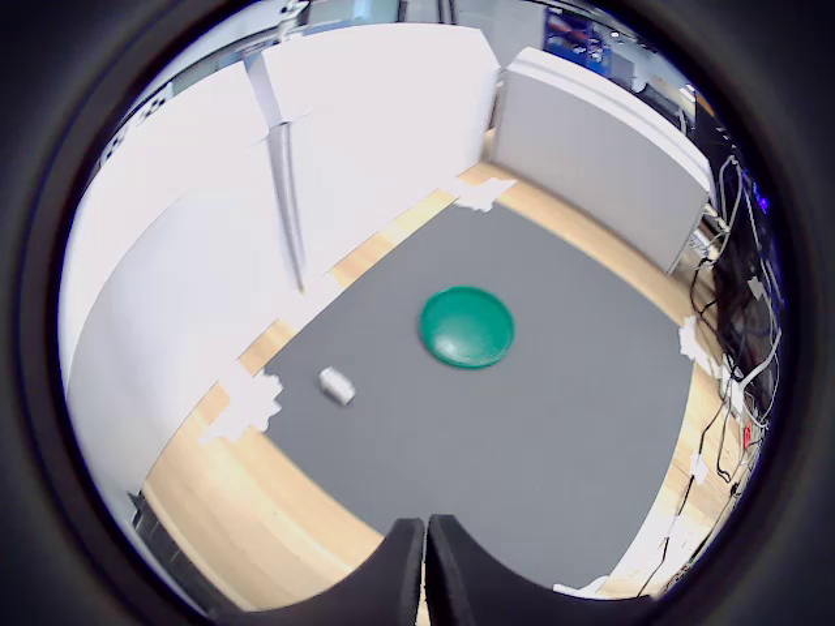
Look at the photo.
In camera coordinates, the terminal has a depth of 27.6 centimeters.
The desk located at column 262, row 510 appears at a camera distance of 22.7 centimeters.
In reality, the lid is 8.6 centimeters wide.
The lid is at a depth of 33.2 centimeters.
